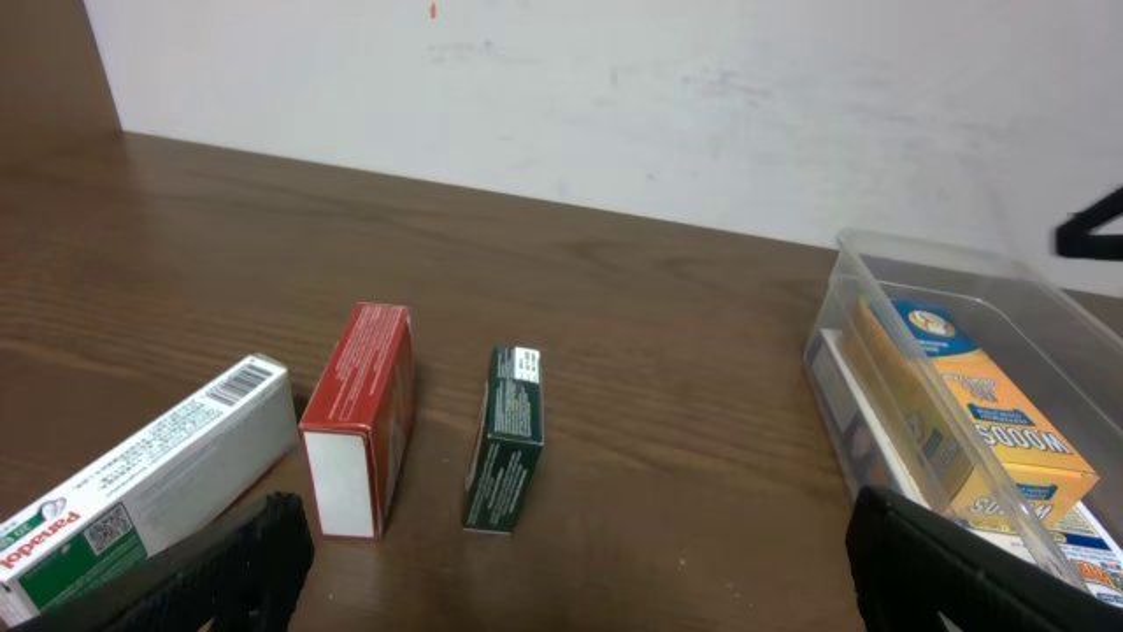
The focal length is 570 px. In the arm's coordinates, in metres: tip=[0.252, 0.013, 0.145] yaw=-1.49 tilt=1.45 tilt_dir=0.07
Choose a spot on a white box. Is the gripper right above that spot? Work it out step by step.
White box: at (162, 483)
Spot straight below the gripper: below the image
Error right in the image: about -0.142 m
Error up in the image: about 0.087 m
Image right, in the arm's axes = (cos(yaw), sin(yaw)) = (cos(-1.49), sin(-1.49)) = (0.081, -0.997)
Image up, in the arm's axes = (-sin(yaw), cos(yaw)) = (0.997, 0.081)
Move = error right * image right + error up * image up = -0.142 * (0.081, -0.997) + 0.087 * (0.997, 0.081) = (0.075, 0.149) m
Target = tip + move = (0.252, 0.013) + (0.075, 0.149) = (0.327, 0.162) m
Distance to move = sqrt(0.075^2 + 0.149^2) = 0.167 m
Lined up (within 0.02 m)? 0.167 >= 0.02, so no
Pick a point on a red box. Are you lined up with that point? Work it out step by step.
Red box: at (357, 423)
Spot straight below the gripper: below the image
Error right in the image: about -0.070 m
Error up in the image: about 0.102 m
Image right, in the arm's axes = (cos(yaw), sin(yaw)) = (cos(-1.49), sin(-1.49)) = (0.081, -0.997)
Image up, in the arm's axes = (-sin(yaw), cos(yaw)) = (0.997, 0.081)
Move = error right * image right + error up * image up = -0.070 * (0.081, -0.997) + 0.102 * (0.997, 0.081) = (0.096, 0.078) m
Target = tip + move = (0.252, 0.013) + (0.096, 0.078) = (0.348, 0.091) m
Distance to move = sqrt(0.096^2 + 0.078^2) = 0.124 m
Lined up (within 0.02 m)? 0.124 >= 0.02, so no
